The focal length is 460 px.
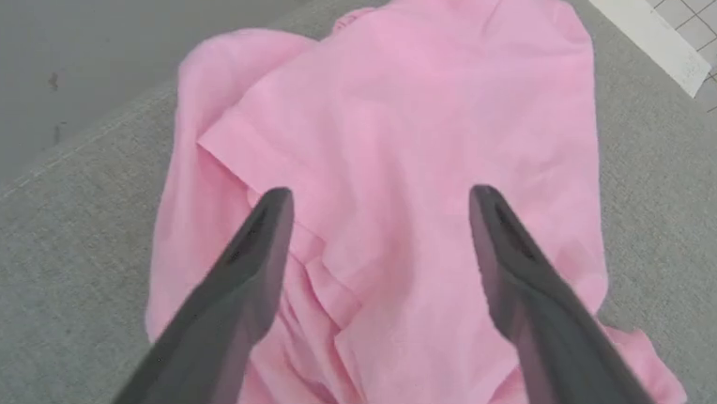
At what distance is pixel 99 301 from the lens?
0.618 ft

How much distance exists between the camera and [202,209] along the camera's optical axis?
17.6 centimetres

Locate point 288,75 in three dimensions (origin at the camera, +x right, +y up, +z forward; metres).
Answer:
(-0.031, 0.055, 0.195)

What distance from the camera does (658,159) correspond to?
0.288 meters

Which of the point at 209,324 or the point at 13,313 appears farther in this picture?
the point at 13,313

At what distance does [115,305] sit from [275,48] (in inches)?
5.23

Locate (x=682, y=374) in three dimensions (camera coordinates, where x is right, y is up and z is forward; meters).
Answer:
(0.163, -0.087, 0.230)

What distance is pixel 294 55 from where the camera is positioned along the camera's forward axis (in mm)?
217

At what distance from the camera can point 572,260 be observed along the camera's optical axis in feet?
0.673

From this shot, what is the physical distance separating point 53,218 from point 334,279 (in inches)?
5.15

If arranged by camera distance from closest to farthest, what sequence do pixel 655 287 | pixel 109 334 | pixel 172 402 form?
pixel 172 402, pixel 109 334, pixel 655 287

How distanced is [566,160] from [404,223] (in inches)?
4.42

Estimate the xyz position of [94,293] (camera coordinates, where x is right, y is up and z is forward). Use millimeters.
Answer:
(-108, -37, 190)

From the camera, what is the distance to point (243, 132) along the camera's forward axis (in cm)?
18.4

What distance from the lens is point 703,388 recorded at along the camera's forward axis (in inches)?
9.08

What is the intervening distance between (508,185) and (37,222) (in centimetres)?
20.9

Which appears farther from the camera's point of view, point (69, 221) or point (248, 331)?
point (69, 221)

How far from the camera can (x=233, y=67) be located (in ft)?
0.675

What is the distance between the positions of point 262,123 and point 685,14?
31.40 inches

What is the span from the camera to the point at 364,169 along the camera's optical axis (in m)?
0.178

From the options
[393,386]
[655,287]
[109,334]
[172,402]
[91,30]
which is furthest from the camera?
[91,30]

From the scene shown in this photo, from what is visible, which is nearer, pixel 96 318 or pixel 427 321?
pixel 427 321

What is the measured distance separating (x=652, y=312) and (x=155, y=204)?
10.00 inches
